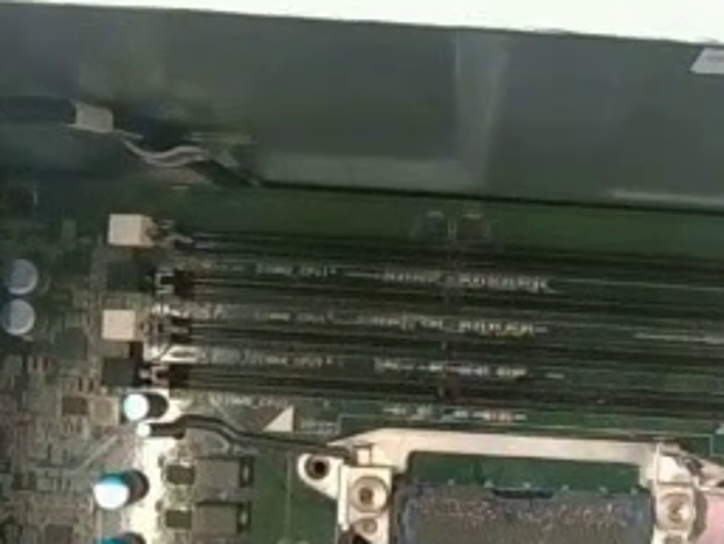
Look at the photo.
Estimate the distance from the camera to pixel (291,396). In inches, please. Round it. Number only.
10
Would pixel (294,249) be farther from the viewpoint than pixel (601,38)?
Yes
Give me the range from the camera to pixel (63,71). In inches, please. Round it. Number only.
8
how about pixel (7,503), is it farther than 6 inches from the camera
Yes
Pixel (232,398) is how far from the camera in inches? Round it. Number only.
10
What is the distance between the camera and pixel (226,334) in inches? Round it. Number only.
10
